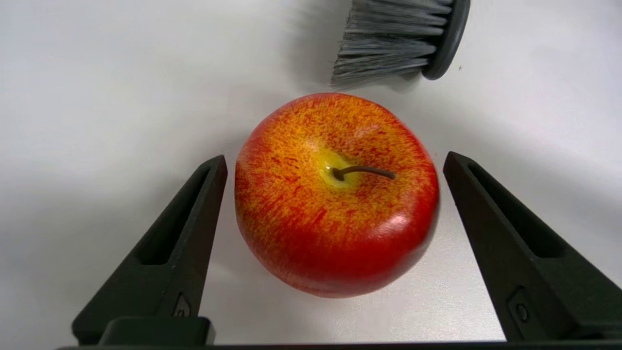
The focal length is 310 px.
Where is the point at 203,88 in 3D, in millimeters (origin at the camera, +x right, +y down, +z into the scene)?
(-70, -56, 193)

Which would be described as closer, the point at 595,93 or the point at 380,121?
the point at 380,121

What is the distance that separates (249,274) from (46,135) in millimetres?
136

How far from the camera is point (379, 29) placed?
16.7 cm

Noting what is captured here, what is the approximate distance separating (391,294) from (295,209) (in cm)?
9.8

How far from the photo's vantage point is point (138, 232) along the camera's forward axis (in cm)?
16.0

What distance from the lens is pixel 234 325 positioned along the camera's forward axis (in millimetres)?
151

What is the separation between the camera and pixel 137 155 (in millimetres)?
173

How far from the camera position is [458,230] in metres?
0.18

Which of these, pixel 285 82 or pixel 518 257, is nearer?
pixel 518 257

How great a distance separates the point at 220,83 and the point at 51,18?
11.5 cm

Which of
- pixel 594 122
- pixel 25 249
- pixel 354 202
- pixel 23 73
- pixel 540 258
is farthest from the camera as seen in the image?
pixel 594 122

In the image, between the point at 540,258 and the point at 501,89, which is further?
the point at 501,89

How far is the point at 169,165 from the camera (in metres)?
0.17

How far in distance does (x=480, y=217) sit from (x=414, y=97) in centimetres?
12.7

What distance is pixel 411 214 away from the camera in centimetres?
9.8

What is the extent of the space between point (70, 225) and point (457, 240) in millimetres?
207

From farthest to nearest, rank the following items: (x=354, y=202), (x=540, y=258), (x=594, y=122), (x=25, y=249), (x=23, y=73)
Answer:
(x=594, y=122) > (x=23, y=73) > (x=25, y=249) > (x=354, y=202) > (x=540, y=258)

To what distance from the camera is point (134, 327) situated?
58 millimetres

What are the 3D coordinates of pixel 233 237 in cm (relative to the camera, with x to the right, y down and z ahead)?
(-4.4, 3.1, 16.5)

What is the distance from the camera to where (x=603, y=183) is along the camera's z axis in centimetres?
20.3

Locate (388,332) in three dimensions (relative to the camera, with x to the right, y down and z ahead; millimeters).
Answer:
(37, 78, 159)

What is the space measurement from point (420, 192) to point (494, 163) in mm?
126
